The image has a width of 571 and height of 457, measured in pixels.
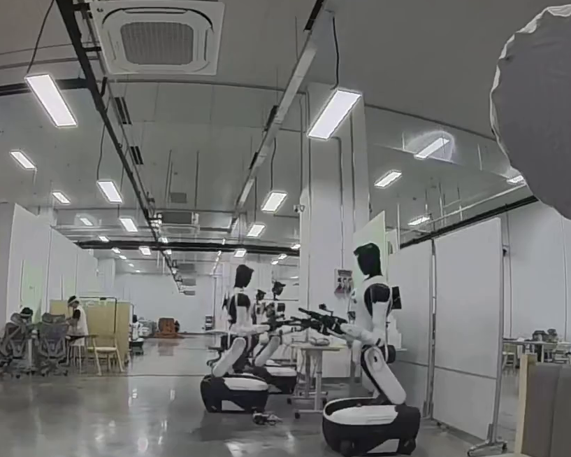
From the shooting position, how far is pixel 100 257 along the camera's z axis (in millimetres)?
8484

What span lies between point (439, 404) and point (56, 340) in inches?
227.01

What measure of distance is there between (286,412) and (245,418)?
51.8 centimetres

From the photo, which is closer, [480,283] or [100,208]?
[480,283]

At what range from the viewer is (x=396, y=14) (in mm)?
5250

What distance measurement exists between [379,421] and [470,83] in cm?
643.9

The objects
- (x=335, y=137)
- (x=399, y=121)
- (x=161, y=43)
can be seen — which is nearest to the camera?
(x=161, y=43)

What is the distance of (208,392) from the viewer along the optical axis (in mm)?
3773

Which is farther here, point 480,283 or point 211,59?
point 211,59

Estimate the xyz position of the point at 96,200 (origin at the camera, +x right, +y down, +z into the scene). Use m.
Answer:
(-4.371, -0.832, 8.694)

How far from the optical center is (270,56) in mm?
6446

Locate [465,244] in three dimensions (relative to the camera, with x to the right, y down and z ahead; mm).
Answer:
(1570, 76, 3298)

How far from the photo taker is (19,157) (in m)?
8.013

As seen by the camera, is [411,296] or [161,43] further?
[411,296]

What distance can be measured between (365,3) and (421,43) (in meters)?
1.226

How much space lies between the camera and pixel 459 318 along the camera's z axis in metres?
3.226

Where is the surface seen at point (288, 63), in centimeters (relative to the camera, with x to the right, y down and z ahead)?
(8.2, -288.3, 664.5)

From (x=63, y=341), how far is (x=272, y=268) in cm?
485.6

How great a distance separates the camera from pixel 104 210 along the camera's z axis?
8740 millimetres

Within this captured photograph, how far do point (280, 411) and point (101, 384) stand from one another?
2.969m

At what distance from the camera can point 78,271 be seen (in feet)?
26.199

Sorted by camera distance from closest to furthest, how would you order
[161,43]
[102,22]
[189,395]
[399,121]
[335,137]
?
[102,22]
[161,43]
[189,395]
[335,137]
[399,121]

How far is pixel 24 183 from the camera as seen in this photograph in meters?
8.242
